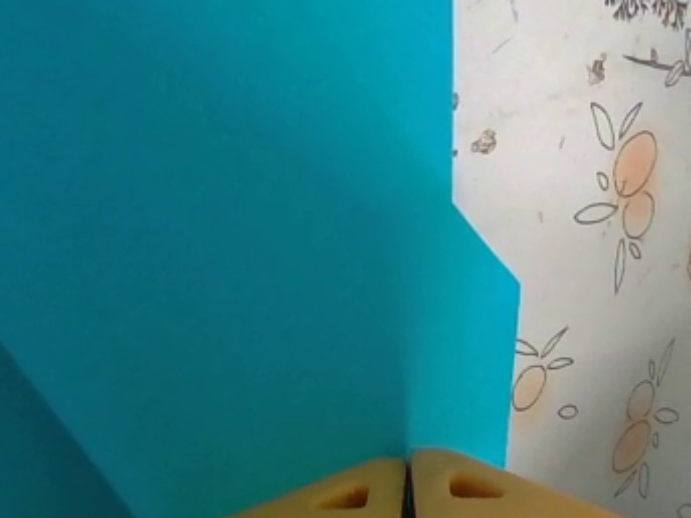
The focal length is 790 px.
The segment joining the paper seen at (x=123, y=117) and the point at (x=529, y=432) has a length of 0.092 m.
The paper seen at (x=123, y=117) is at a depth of 0.071 m.
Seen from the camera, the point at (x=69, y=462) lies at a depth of 0.078 m.
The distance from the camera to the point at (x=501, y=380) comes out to 0.124 m.
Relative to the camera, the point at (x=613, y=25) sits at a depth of 0.118 m.
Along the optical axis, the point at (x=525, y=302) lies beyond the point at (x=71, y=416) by 0.047 m.
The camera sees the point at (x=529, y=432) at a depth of 0.135 m.
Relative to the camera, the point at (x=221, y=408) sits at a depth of 0.087 m.
